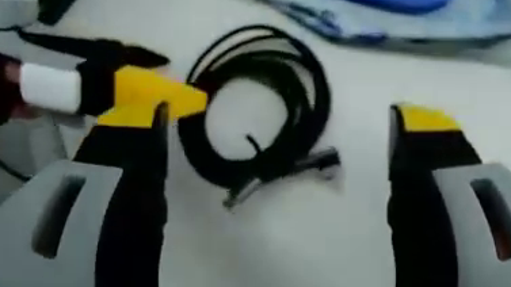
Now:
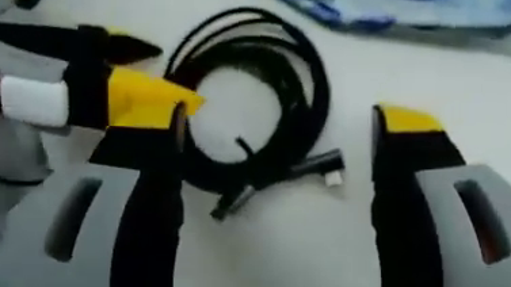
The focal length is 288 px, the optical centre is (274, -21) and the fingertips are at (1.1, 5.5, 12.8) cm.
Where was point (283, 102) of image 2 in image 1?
[289, 106]
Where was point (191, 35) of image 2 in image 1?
[209, 50]
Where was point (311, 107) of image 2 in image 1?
[313, 110]
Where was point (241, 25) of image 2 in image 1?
[254, 40]
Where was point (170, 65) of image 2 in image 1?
[190, 75]
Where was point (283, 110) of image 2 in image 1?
[289, 113]
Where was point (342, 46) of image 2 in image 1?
[342, 58]
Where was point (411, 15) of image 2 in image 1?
[404, 29]
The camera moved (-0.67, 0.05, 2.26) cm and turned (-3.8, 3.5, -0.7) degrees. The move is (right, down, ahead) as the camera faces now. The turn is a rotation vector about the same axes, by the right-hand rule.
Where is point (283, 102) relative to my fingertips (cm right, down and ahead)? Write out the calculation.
In image 1: (289, 106)
Lens distortion: too large to triangulate
Depth: about 14.1 cm
Right of the camera: about 0.5 cm
Down from the camera: about 6.4 cm
Offset = (right, down, depth) - fingertips = (0.5, 6.4, 14.1) - (1.1, 5.5, 12.8) = (-0.6, 0.9, 1.3) cm
Between the fingers? maybe
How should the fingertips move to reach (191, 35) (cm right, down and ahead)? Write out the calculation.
In image 1: (209, 50)
Lens distortion: small
Without the rotation = (209, 50) rotated by (3.8, -3.5, 0.7) degrees = (191, 30)
Parallax in y = 30 - 35 = -5 px, too small to triangulate
Depth: about 19.6 cm
Right of the camera: about -5.9 cm
Down from the camera: about 4.0 cm
Offset = (right, down, depth) - fingertips = (-5.9, 4.0, 19.6) - (1.1, 5.5, 12.8) = (-7.0, -1.5, 6.8) cm
Between the fingers? no
